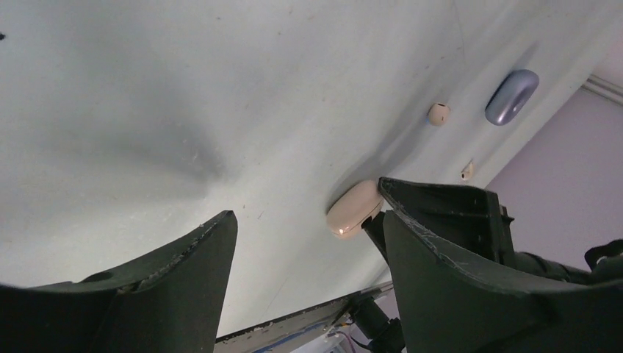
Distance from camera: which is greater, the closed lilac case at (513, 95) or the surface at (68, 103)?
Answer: closed lilac case at (513, 95)
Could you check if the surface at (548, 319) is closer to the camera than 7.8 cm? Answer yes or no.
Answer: Yes.
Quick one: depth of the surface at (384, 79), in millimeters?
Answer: 184
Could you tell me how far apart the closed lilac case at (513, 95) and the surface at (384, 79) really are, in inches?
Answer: 8.8
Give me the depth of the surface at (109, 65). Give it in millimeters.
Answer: 88
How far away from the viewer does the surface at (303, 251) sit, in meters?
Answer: 0.281
